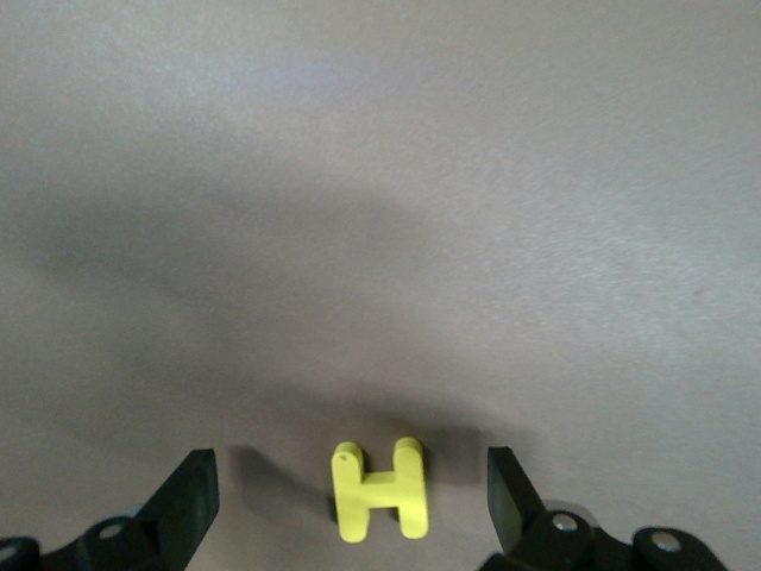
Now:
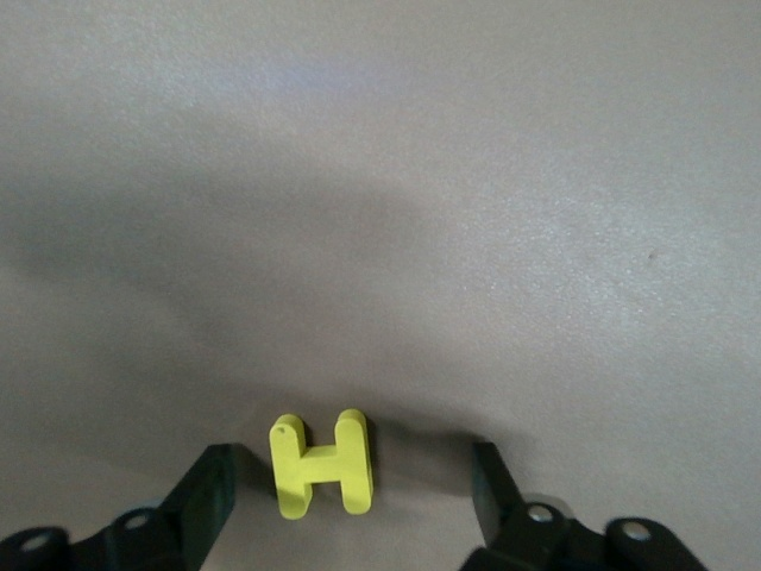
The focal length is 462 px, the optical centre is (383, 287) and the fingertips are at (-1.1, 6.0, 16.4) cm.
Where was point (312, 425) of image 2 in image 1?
[369, 451]
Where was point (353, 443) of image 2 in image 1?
[411, 470]
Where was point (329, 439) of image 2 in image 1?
[387, 466]
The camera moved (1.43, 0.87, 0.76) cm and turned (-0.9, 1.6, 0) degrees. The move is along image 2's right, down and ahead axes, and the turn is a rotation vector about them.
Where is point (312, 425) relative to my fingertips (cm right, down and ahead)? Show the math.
Same point in image 1: (369, 451)
Lens distortion: small
With the camera's turn undone = (369, 451) rotated by (0.9, -1.6, 0) degrees = (356, 443)
Shift in x = 356 − 312 = 44 px
Pixels from centre = 356 − 383 = -27 px
Depth = (focal length × move right − pixels from centre × move ahead) ÷ shift = (462 × 1.43 − (-27) × 0.76) ÷ 44 = (660.66 − (-20.52)) ÷ 44 = 681.18 ÷ 44 = 15.5 cm
Right of the camera = (x − centre x) × depth ÷ focal length = (312 − 383) × 15.5 ÷ 462 = -2.4 cm
Down from the camera = (y − centre y) × depth ÷ focal length = (425 − 287) × 15.5 ÷ 462 = 4.6 cm
Offset = (right, down, depth) − fingertips = (-2.4, 4.6, 15.5) − (-1.1, 6.0, 16.4) = (-1.3, -1.4, -0.9) cm
Between the fingers? maybe
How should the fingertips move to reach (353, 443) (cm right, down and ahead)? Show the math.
Same point in image 1: (411, 470)
Lens distortion: small
With the camera's turn undone = (411, 470) rotated by (0.9, -1.6, 0) degrees = (398, 461)
Shift in x = 398 − 353 = 45 px
Pixels from centre = 398 − 383 = 15 px
Depth = (focal length × move right − pixels from centre × move ahead) ÷ shift = (462 × 1.43 − 15 × 0.76) ÷ 45 = (660.66 − 11.4) ÷ 45 = 649.26 ÷ 45 = 14.4 cm
Right of the camera = (x − centre x) × depth ÷ focal length = (353 − 383) × 14.4 ÷ 462 = -0.9 cm
Down from the camera = (y − centre y) × depth ÷ focal length = (443 − 287) × 14.4 ÷ 462 = 4.9 cm
Offset = (right, down, depth) − fingertips = (-0.9, 4.9, 14.4) − (-1.1, 6.0, 16.4) = (0.2, -1.1, -2.0) cm
Between the fingers? maybe
